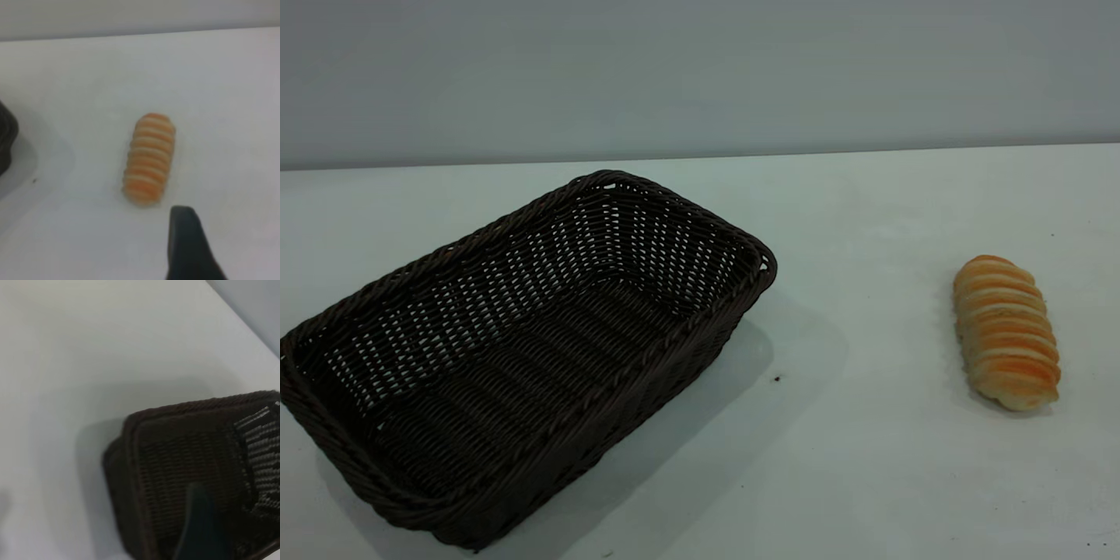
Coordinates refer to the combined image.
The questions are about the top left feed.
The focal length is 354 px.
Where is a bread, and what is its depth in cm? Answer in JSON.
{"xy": [149, 158], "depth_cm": 48.2}
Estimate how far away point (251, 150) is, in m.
0.519
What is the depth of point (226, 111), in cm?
56.6
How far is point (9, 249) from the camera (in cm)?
48.2
